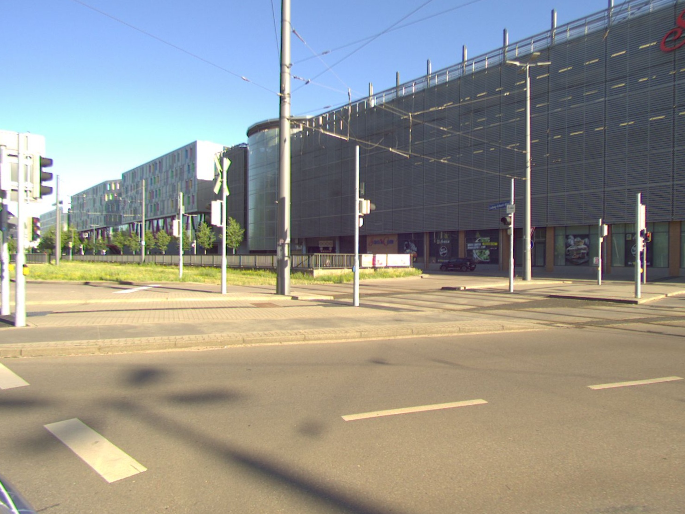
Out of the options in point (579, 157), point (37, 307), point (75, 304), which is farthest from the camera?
point (579, 157)

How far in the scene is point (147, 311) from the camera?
8861mm

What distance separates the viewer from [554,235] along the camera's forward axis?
1751 inches

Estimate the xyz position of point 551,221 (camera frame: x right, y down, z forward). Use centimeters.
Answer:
(2042, -334, 4412)

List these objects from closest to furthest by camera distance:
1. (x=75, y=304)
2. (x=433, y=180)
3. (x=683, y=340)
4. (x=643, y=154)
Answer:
(x=683, y=340)
(x=75, y=304)
(x=643, y=154)
(x=433, y=180)

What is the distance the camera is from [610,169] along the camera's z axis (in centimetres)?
3994

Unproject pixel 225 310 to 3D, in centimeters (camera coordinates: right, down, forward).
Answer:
(-224, 100, 909)

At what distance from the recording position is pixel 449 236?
179ft

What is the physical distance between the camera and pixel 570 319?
9041 millimetres

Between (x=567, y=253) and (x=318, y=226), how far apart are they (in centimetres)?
3958

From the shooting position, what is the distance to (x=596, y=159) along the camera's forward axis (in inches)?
1609

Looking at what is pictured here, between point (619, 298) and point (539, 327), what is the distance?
7810mm

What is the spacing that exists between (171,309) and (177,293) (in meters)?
2.74

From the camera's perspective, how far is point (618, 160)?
39542 millimetres

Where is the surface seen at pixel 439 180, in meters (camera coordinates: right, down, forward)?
(11.62, -8.95, 54.93)

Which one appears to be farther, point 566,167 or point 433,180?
point 433,180

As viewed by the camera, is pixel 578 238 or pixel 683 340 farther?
pixel 578 238

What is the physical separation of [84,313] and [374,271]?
1949 centimetres

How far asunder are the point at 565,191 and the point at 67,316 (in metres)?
44.2

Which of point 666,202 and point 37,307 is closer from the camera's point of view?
point 37,307

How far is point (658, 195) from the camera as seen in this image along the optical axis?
121ft

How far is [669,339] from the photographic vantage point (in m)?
7.04

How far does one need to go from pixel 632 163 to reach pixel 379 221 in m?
32.3
